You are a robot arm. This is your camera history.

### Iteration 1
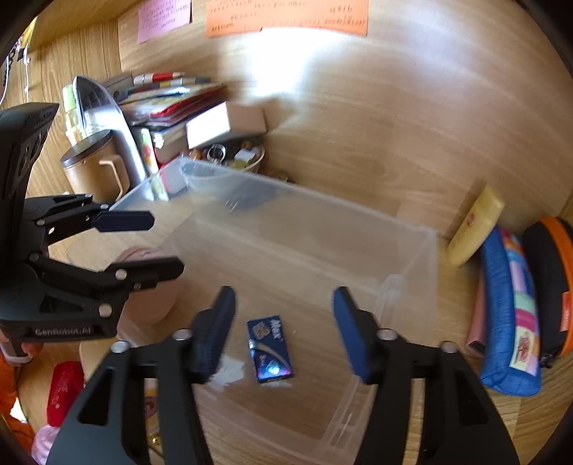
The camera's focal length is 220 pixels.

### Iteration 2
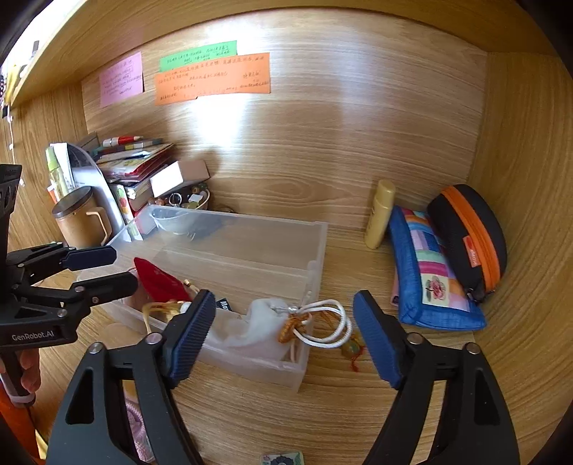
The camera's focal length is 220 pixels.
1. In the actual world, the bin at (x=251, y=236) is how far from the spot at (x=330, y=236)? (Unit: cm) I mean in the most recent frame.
Looks like 13.7 centimeters.

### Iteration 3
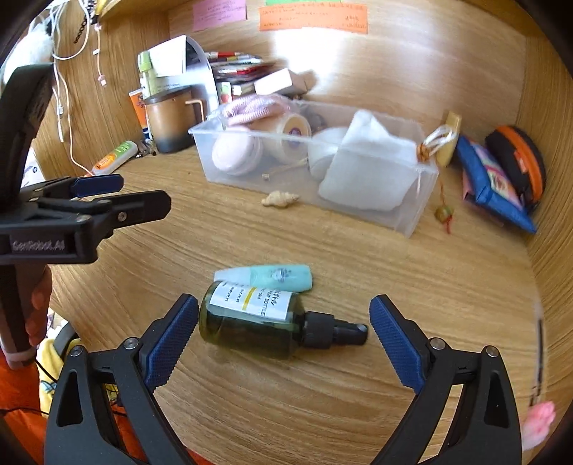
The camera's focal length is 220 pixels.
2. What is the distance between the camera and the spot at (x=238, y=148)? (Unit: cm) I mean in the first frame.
About 24.8 centimeters from the camera.
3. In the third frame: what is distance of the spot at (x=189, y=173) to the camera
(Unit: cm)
Its depth is about 29.3 centimeters.

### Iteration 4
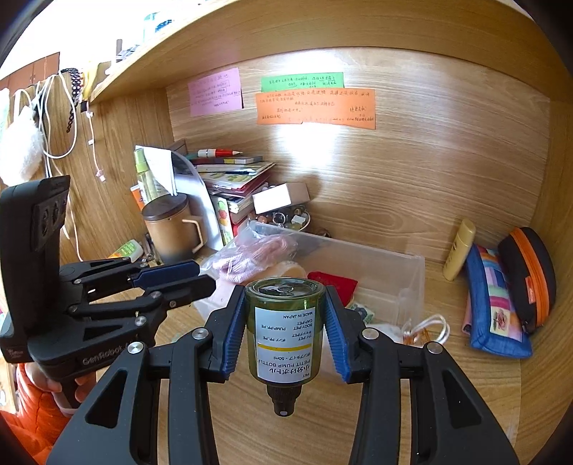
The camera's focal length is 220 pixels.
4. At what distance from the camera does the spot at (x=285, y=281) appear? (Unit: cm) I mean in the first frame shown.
Maybe 20.1 centimeters.
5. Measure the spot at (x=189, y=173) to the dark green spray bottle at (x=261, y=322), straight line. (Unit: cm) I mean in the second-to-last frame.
Close to 26.3 centimeters.
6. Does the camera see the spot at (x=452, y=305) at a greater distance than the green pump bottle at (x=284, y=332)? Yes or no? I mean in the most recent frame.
yes
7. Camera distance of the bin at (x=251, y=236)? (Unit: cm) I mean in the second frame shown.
It's about 27.3 centimeters away.
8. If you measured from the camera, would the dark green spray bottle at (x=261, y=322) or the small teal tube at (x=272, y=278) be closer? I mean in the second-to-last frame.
That would be the dark green spray bottle.
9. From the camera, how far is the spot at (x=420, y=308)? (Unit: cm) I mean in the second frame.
17.7 centimeters, roughly.
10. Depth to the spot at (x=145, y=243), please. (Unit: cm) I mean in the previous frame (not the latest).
About 20.0 centimeters from the camera.
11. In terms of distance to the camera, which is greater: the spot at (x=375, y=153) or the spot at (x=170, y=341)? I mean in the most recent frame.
I think the spot at (x=375, y=153).
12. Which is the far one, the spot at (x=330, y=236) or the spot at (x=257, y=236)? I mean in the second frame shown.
I think the spot at (x=330, y=236).
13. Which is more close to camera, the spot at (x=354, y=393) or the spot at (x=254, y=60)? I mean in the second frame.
the spot at (x=354, y=393)
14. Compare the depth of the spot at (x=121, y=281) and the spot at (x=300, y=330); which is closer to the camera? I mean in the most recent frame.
The spot at (x=300, y=330) is in front.
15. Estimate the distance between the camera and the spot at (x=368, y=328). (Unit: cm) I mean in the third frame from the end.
It's about 8.9 centimeters away.
